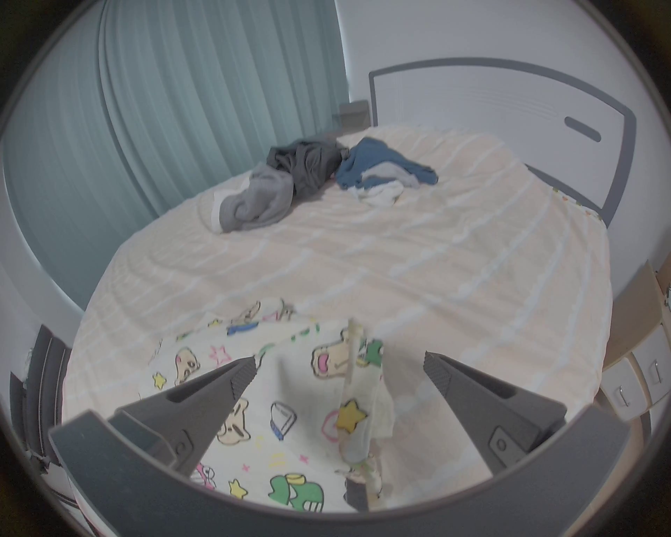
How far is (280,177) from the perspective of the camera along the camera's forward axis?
0.383 m

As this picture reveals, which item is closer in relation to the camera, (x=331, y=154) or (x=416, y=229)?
(x=416, y=229)

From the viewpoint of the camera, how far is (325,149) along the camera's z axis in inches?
17.14

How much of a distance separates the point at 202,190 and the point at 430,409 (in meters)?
1.618

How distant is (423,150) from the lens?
0.494 m

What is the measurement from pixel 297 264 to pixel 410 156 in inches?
20.88

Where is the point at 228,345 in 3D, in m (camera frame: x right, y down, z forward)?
(-0.104, 0.075, 0.152)

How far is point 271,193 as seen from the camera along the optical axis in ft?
1.208

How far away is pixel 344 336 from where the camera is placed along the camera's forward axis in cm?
12.5

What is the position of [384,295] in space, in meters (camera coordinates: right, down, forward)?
(0.061, 0.033, 0.220)

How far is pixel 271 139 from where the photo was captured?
1.134 m

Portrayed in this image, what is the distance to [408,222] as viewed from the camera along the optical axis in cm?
31.2

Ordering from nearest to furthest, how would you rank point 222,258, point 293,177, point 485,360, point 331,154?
point 485,360, point 222,258, point 293,177, point 331,154

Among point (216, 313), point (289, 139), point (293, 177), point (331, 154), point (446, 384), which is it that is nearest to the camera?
point (446, 384)

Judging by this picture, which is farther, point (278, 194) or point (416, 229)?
point (278, 194)

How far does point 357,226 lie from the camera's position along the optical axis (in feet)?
1.084

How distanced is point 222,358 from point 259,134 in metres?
1.472

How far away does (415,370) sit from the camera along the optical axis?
156mm

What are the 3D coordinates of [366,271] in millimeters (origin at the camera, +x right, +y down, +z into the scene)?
(43, 4, 250)

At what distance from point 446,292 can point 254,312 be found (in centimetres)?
23.6

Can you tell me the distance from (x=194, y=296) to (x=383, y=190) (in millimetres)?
441

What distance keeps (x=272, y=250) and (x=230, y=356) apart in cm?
21.4

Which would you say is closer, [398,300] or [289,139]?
[398,300]
